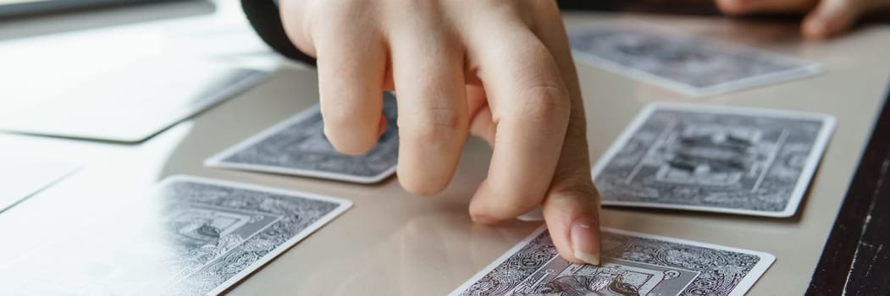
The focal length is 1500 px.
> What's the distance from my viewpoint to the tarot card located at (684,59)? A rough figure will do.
0.60 m
